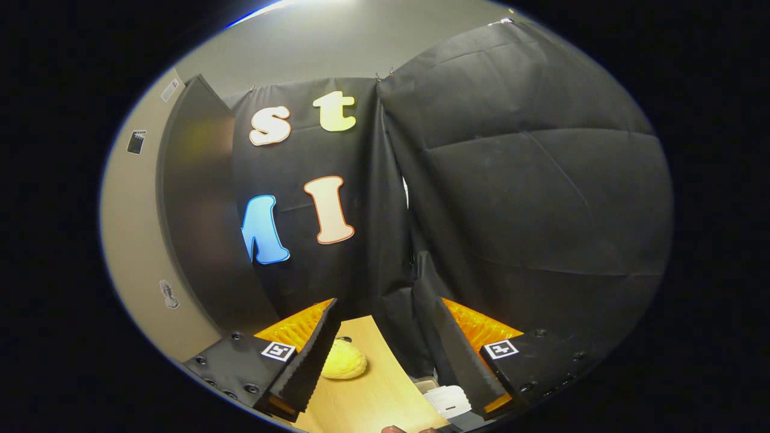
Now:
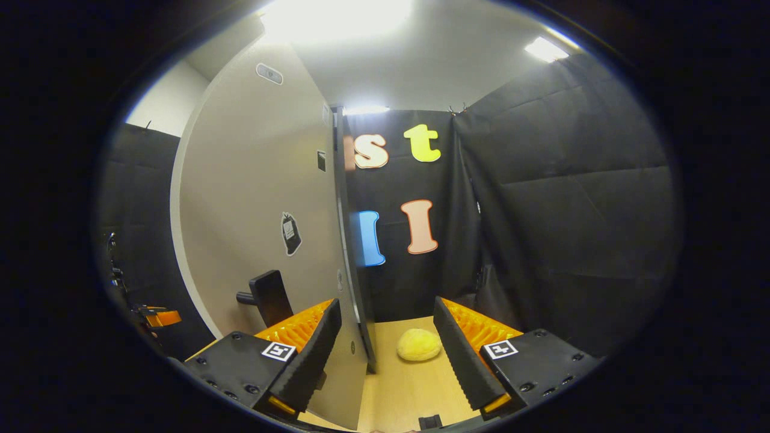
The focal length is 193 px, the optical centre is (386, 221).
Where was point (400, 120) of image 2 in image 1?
[312, 89]
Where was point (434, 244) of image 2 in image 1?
[350, 230]
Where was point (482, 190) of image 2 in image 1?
[405, 159]
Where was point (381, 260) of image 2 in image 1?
[285, 254]
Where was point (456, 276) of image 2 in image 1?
[384, 268]
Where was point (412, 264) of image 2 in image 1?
[326, 256]
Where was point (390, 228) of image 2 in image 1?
[292, 215]
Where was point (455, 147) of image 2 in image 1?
[376, 114]
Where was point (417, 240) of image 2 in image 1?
[328, 226]
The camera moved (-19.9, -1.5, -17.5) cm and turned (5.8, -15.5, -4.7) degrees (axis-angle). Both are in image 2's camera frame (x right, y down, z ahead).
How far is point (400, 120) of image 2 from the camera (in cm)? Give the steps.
Same point in image 1: (312, 89)
Lens distortion: too large to triangulate
Depth ≈ 105.4 cm
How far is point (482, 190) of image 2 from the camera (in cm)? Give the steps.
Same point in image 1: (405, 159)
Lens distortion: too large to triangulate
Depth ≈ 91.9 cm
